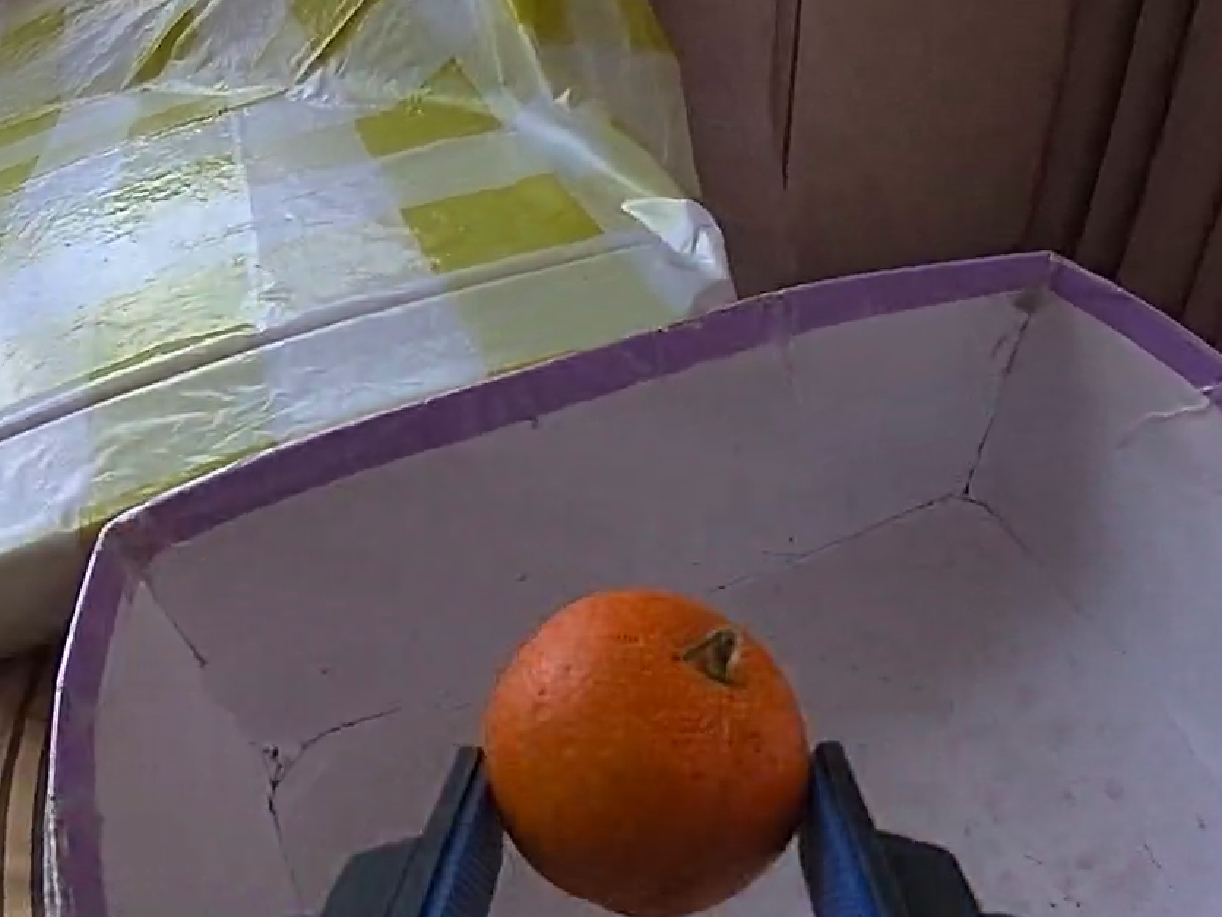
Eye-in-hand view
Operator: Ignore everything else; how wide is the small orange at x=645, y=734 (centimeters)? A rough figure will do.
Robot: About 4 centimeters.
